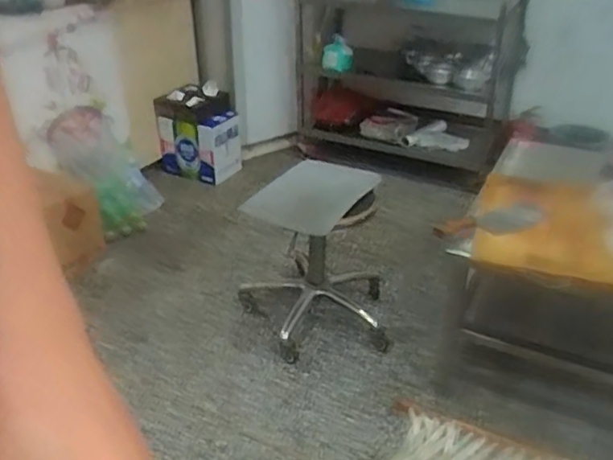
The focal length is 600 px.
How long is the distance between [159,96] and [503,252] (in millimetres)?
1778

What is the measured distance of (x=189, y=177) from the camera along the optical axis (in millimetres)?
2668

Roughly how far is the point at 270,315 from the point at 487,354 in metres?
0.638

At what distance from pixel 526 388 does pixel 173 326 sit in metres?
1.037

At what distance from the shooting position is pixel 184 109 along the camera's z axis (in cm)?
266.9

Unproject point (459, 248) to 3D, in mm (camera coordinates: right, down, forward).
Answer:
(359, 42, 1417)

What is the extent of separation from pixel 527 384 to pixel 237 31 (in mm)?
1947

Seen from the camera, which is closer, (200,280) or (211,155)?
(200,280)

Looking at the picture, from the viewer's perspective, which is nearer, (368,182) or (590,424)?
(590,424)

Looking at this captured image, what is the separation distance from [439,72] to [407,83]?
144 millimetres

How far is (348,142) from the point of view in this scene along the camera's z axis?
283.0 centimetres

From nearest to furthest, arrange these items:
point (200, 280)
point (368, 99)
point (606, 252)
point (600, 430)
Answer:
point (606, 252) < point (600, 430) < point (200, 280) < point (368, 99)

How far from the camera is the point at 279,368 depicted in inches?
65.38

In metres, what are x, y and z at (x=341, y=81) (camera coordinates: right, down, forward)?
(0.162, -0.685, 2.791)

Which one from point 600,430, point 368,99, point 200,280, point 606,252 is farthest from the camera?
point 368,99

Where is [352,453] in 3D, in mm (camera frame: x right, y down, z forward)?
(109, 526, 1424)

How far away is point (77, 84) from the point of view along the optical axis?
237.1 cm

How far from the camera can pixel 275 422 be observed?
1496mm

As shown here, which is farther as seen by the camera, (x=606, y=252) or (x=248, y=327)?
(x=248, y=327)

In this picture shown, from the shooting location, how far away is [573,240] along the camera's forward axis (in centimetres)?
129.9

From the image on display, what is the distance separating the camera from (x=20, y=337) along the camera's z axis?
0.275m

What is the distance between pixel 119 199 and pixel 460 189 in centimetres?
140.3

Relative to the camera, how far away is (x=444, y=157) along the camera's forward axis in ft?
8.710
